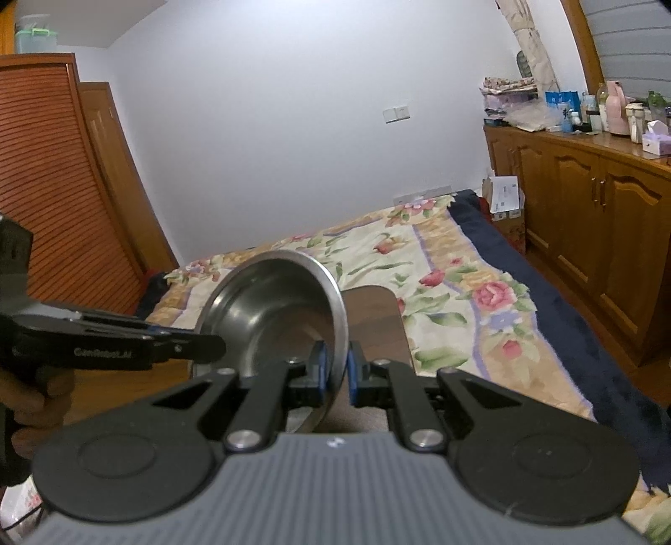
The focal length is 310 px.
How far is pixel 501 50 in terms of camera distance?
1420mm

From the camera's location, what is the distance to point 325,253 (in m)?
1.20

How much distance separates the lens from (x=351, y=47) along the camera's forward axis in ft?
5.03

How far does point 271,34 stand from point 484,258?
185.4 cm

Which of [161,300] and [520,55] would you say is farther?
[520,55]

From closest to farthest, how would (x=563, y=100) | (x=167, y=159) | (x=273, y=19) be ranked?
1. (x=563, y=100)
2. (x=273, y=19)
3. (x=167, y=159)

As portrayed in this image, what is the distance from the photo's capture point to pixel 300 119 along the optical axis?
1.77 m

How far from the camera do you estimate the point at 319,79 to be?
1640 millimetres

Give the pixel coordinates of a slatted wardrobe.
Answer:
[50, 189]

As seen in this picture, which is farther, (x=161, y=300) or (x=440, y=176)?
(x=440, y=176)

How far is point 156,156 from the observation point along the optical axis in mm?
1866

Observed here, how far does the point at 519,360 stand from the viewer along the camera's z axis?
484 millimetres

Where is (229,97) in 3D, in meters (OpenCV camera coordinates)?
(-0.713, -1.187, 1.686)

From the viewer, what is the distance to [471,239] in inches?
36.66

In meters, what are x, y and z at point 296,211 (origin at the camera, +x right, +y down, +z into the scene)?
(-0.281, -0.452, 2.065)

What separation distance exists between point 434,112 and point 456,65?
385mm

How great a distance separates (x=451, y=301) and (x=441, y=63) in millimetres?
1697

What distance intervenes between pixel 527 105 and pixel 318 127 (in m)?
1.29
